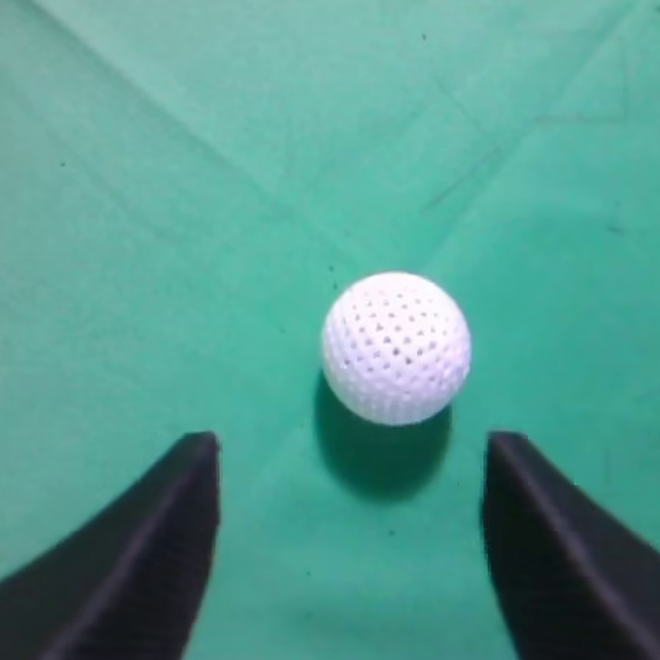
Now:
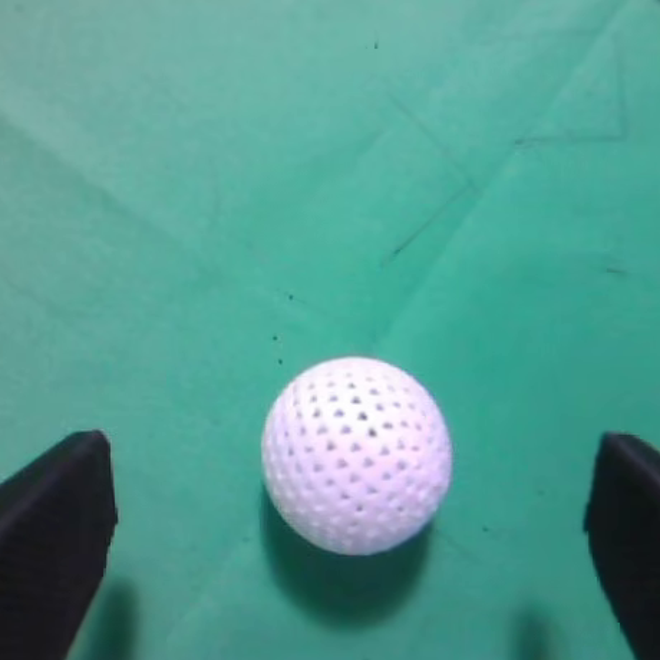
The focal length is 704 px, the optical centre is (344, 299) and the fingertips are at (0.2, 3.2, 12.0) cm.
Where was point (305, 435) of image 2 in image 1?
[351, 334]
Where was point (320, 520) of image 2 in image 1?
[365, 397]
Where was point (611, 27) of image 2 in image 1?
[619, 30]
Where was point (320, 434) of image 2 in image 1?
[364, 333]
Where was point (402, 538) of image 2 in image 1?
[431, 412]
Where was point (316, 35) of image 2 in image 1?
[376, 26]
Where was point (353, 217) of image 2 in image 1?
[400, 173]
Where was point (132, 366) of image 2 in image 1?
[218, 280]
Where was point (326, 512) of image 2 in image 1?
[369, 392]
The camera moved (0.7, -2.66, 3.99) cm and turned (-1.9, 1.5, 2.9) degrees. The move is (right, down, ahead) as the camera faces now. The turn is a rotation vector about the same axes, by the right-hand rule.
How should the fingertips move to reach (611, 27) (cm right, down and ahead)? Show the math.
Same point in image 1: (619, 30)
Lens distortion: small
Corrected for the turn = (619, 30) rotated by (1.9, -1.5, -2.9) degrees = (587, -8)
Parallax in y = -8 − 27 = -35 px
Pixels from centre = -8 − 299 = -307 px
Depth = (focal length × move down − pixels from centre × move ahead) / parallax = (704 × (-2.66) − (-307) × 3.99) / (-35) = (-1872.64 − (-1224.93)) / (-35) = -647.71 / (-35) = 18.5 cm
Right of the camera = (x − centre x) × depth / focal length = (611 − 344) × 18.5 / 704 = 7.0 cm
Down from the camera = (y − centre y) × depth / focal length = (27 − 299) × 18.5 / 704 = -7.1 cm
Offset = (right, down, depth) − fingertips = (7.0, -7.1, 18.5) − (0.2, 3.2, 12.0) = (6.8, -10.3, 6.5) cm
Between the fingers? no
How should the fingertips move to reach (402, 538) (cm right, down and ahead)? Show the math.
Same point in image 1: (431, 412)
Lens distortion: small
Corrected for the turn = (431, 412) rotated by (1.9, -1.5, -2.9) degrees = (417, 384)
Parallax in y = 384 − 538 = -154 px
Pixels from centre = 384 − 299 = 85 px
Depth = (focal length × move down − pixels from centre × move ahead) / parallax = (704 × (-2.66) − 85 × 3.99) / (-154) = (-1872.64 − 339.15) / (-154) = -2211.79 / (-154) = 14.4 cm
Right of the camera = (x − centre x) × depth / focal length = (402 − 344) × 14.4 / 704 = 1.2 cm
Down from the camera = (y − centre y) × depth / focal length = (538 − 299) × 14.4 / 704 = 4.9 cm
Offset = (right, down, depth) − fingertips = (1.2, 4.9, 14.4) − (0.2, 3.2, 12.0) = (1.0, 1.7, 2.4) cm
Between the fingers? no
